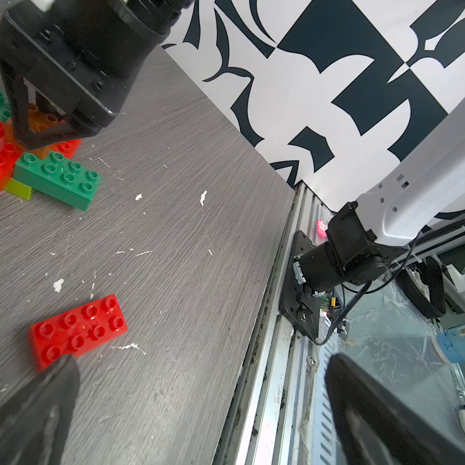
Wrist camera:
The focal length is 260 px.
The estimated depth of the green brick at (57, 176) from the camera is 9.1 inches.
To grasp the green brick at (57, 176), the gripper must open about 1.4 inches.
